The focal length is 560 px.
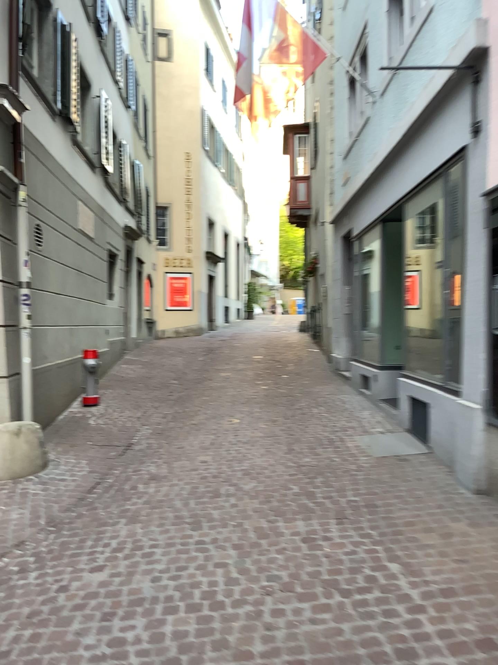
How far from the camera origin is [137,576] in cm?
305

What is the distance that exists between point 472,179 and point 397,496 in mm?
2315

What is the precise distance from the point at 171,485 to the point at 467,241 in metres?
2.94

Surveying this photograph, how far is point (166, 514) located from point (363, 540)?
142cm

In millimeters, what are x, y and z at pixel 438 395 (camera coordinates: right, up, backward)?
(1540, -562, -4508)

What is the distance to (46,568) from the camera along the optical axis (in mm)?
3256

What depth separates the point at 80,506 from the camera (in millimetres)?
4176

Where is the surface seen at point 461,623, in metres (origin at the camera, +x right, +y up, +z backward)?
(0.91, -1.27, -2.38)

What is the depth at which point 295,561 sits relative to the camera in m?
3.04

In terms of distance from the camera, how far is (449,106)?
14.9 feet

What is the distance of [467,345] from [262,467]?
193cm

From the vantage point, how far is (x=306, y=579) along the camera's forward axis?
2836 millimetres

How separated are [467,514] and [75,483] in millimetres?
3063

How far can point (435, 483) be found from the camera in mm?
4023

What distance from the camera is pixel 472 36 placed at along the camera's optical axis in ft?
13.1

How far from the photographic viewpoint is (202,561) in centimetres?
316

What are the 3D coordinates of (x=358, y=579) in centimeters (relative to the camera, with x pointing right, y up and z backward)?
(55, -127, -279)
